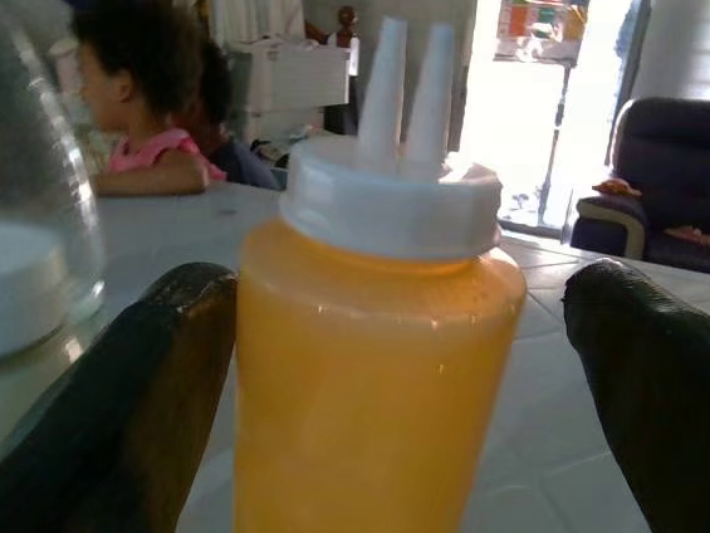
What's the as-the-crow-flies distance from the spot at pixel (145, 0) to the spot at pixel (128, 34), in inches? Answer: around 2.5 inches
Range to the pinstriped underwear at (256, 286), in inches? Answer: no pinstriped underwear in view
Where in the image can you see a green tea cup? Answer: no green tea cup in this image
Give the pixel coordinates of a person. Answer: (133, 101)
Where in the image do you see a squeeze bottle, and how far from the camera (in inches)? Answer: (371, 377), 3.0 inches
